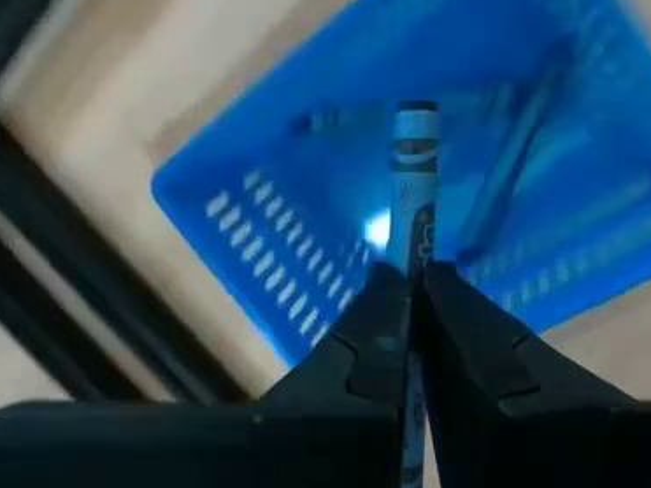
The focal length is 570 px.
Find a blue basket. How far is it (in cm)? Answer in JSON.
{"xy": [629, 200], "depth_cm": 19.8}
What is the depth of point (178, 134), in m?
0.252
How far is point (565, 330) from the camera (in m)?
0.236
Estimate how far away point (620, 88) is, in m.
0.195
